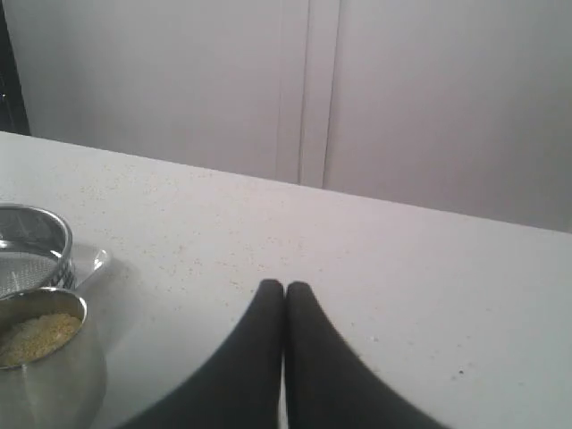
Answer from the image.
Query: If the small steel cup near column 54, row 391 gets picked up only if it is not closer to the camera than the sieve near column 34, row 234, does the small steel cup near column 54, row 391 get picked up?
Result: No.
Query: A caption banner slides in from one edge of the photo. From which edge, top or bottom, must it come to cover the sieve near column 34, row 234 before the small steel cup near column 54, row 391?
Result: Top.
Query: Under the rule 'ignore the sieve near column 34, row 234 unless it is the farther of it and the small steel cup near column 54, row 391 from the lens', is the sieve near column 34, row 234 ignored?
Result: No.
